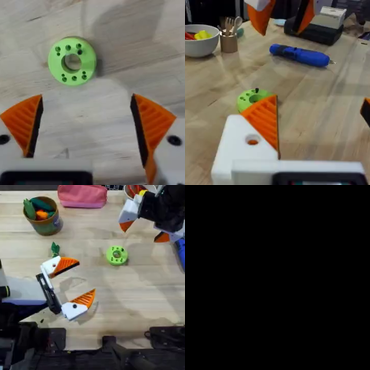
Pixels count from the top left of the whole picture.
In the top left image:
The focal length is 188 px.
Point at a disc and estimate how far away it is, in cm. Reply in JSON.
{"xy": [58, 64], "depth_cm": 34.4}
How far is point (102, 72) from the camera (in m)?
0.358
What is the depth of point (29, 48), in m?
0.362
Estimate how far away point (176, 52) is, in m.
0.323
